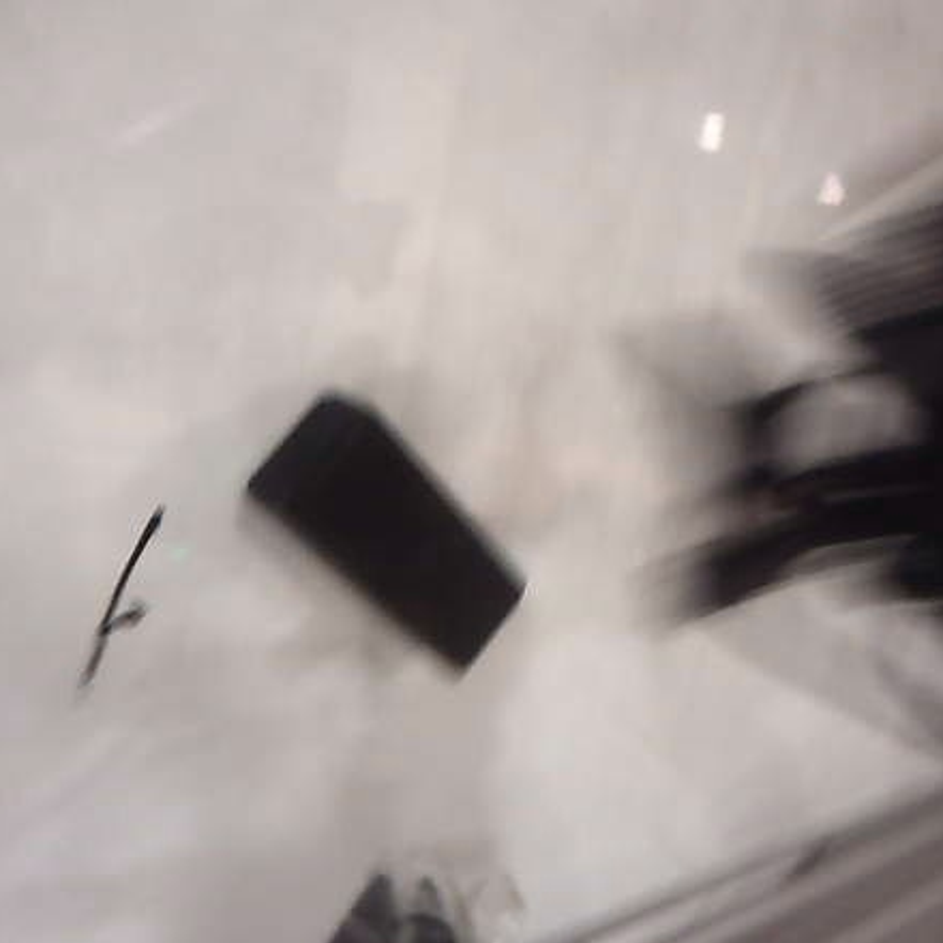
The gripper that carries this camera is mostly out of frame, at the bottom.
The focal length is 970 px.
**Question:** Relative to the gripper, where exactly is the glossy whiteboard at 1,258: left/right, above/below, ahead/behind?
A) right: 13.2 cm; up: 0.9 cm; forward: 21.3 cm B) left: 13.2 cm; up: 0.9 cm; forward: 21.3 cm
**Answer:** B)

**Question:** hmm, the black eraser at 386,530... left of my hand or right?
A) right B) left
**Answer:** B)

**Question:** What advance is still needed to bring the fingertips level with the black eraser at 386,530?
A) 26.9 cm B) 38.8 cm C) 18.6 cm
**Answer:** A)

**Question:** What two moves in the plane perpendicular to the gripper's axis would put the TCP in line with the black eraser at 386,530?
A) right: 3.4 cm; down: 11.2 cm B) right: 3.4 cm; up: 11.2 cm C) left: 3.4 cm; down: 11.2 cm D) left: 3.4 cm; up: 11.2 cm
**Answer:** C)

